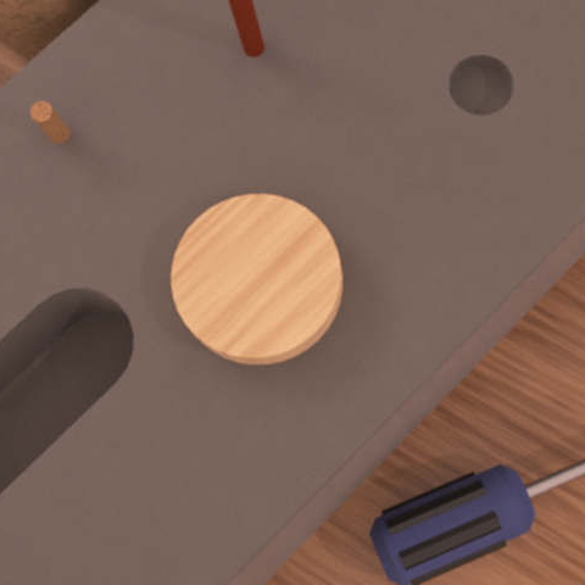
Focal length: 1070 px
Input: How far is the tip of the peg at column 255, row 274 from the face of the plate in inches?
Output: 0.3
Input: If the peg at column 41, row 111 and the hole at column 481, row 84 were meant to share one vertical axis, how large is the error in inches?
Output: 3.8
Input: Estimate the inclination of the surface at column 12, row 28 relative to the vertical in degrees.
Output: 8
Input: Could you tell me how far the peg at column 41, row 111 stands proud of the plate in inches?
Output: 0.5
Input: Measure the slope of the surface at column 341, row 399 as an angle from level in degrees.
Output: 0
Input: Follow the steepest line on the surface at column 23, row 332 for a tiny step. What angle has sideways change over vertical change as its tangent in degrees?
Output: 0
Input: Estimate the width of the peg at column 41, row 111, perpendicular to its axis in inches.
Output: 0.2
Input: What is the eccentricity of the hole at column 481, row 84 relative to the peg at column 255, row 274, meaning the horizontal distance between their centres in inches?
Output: 2.7
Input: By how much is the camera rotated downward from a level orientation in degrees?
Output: 75
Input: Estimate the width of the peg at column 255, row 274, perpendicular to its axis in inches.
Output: 1.4
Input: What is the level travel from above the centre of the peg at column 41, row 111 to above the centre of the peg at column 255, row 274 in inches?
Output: 2.3
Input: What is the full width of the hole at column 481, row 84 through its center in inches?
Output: 0.6
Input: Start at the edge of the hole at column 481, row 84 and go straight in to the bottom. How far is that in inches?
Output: 0.2
